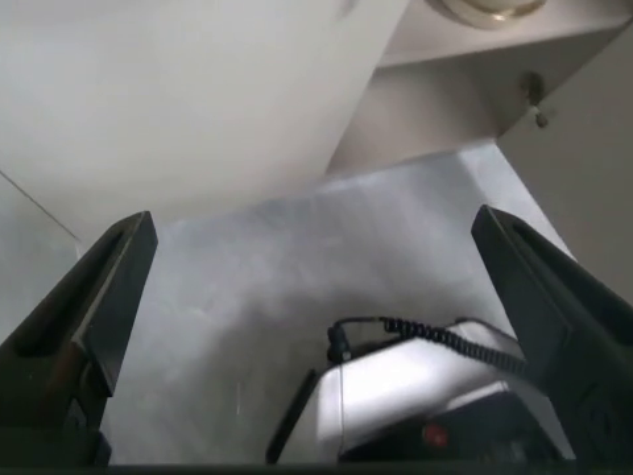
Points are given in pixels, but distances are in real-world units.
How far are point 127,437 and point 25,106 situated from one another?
1.837ft

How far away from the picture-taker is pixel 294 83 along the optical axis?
0.45 metres

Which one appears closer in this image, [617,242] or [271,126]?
[271,126]

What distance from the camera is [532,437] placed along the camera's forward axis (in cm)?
60.4

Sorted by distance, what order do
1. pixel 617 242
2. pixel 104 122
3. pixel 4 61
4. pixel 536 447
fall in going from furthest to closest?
pixel 617 242, pixel 536 447, pixel 104 122, pixel 4 61

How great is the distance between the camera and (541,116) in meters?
0.78

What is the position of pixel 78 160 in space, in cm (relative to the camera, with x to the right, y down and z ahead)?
(-25.1, -8.2, 43.7)

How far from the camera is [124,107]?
1.257 feet

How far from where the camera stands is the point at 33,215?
51.0cm

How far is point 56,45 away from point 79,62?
0.078 ft

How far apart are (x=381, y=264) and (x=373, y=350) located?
1.060ft

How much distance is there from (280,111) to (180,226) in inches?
15.45

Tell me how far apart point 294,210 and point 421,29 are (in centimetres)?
43.0

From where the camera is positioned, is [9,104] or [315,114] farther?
[315,114]

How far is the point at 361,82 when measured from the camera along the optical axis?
490 millimetres

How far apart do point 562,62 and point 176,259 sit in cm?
73.4

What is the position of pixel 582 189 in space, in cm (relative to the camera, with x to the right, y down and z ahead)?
(44.9, -8.1, 76.0)

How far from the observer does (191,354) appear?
739 millimetres

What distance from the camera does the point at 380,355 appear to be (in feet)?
1.85

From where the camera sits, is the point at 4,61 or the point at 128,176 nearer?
the point at 4,61

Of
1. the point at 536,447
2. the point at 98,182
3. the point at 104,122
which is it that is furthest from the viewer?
the point at 536,447

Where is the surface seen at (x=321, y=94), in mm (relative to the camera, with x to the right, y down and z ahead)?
(4, -160, 485)

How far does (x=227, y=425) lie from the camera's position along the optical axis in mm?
722
